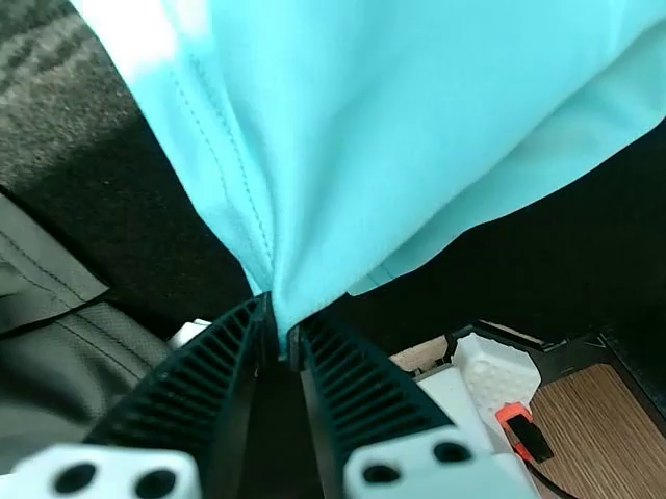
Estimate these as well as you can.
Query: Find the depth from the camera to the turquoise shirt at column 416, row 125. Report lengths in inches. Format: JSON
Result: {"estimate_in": 5.3}
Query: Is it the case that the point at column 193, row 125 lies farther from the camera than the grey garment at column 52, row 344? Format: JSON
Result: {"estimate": false}
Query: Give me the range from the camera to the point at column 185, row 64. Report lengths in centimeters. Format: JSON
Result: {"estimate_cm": 13.3}
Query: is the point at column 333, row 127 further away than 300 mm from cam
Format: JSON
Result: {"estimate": false}
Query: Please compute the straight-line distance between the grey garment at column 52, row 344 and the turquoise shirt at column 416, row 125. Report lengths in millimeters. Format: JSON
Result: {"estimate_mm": 177}
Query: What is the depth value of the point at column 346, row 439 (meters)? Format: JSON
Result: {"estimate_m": 0.084}
